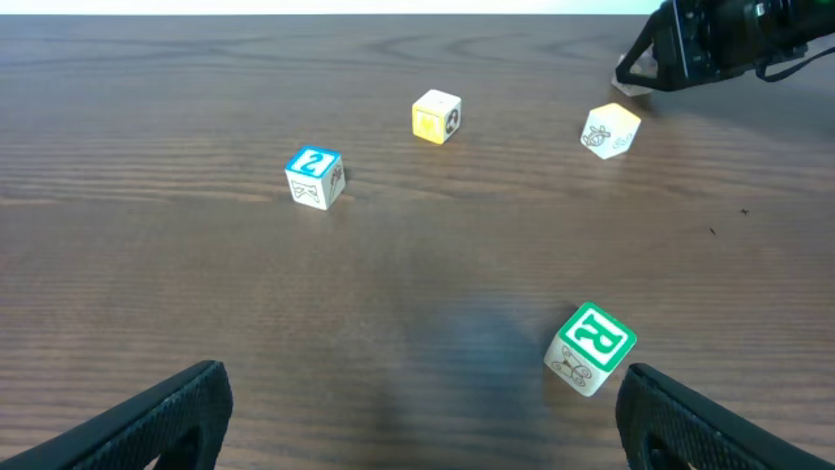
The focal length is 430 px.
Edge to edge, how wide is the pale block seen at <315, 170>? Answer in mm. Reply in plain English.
Approximately 43mm.
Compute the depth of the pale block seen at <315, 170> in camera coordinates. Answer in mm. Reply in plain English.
286mm or so.
